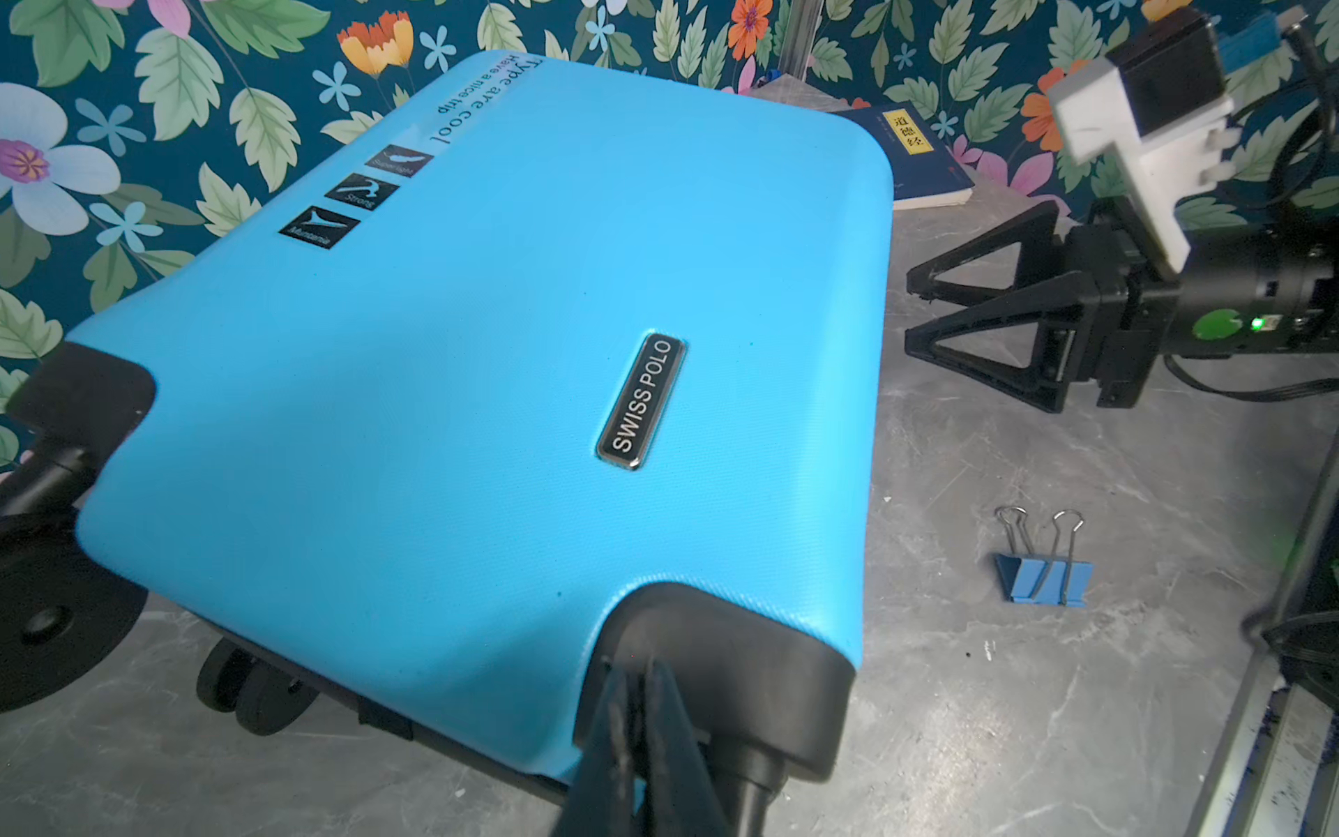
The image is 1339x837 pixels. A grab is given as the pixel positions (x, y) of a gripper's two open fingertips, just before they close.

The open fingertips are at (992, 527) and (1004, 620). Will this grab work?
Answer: No

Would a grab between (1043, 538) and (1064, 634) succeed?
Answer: Yes

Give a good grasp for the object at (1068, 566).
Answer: [[1032, 552], [1050, 617]]

